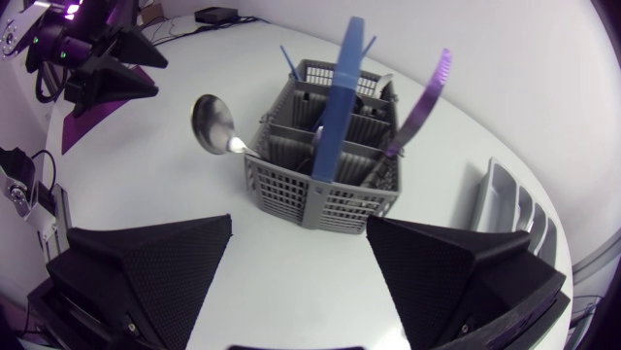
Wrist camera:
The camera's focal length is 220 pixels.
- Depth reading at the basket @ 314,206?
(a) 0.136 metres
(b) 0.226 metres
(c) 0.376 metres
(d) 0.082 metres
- b
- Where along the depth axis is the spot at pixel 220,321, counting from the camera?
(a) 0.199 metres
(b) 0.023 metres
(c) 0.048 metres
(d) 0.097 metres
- a
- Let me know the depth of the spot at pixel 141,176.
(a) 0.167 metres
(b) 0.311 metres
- b
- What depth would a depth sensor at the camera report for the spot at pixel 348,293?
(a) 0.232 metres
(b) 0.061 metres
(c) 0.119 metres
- a
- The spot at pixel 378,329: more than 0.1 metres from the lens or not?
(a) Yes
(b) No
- a
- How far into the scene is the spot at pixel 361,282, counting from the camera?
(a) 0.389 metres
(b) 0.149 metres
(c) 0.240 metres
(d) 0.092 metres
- c
